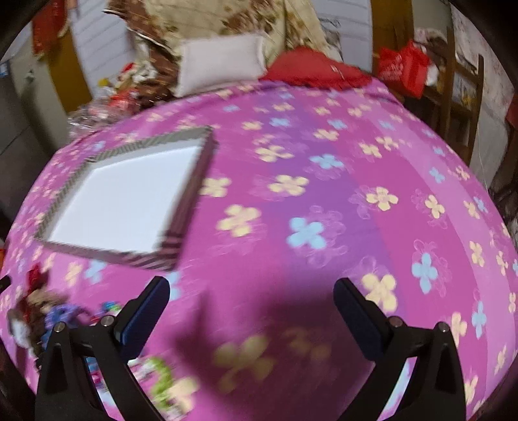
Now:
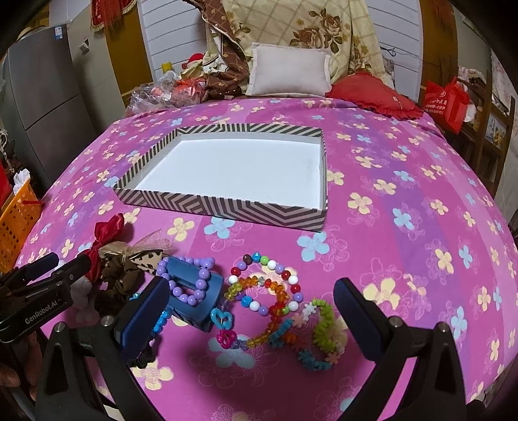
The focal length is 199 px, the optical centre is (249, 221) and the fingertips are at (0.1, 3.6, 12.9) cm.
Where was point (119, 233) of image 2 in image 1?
[37, 282]
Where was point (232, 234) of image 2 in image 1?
[102, 277]
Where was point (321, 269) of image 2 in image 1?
[165, 321]
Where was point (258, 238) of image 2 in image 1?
[117, 281]
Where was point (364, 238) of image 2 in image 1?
[229, 276]
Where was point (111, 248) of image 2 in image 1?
[33, 296]
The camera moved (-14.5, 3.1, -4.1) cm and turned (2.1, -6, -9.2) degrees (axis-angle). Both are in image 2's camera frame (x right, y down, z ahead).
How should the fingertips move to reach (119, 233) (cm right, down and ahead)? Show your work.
In image 1: (37, 282)
Lens distortion: too large to triangulate
Estimated depth ≈ 23.3 cm
Right of the camera ≈ -18.2 cm
Down from the camera ≈ 1.7 cm
Offset = (right, down, depth) - fingertips = (-18.2, 1.7, 23.3) - (0.1, 3.6, 12.9) = (-18.3, -1.9, 10.4) cm
Between the fingers? no
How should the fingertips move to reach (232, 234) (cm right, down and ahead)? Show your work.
In image 1: (102, 277)
Lens distortion: too large to triangulate
Estimated depth ≈ 23.6 cm
Right of the camera = (x - centre x) × depth / focal length = (232 - 249) × 23.6 / 199 = -2.0 cm
Down from the camera = (y - centre y) × depth / focal length = (234 - 221) × 23.6 / 199 = 1.5 cm
Offset = (right, down, depth) - fingertips = (-2.0, 1.5, 23.6) - (0.1, 3.6, 12.9) = (-2.1, -2.1, 10.7) cm
Between the fingers? no
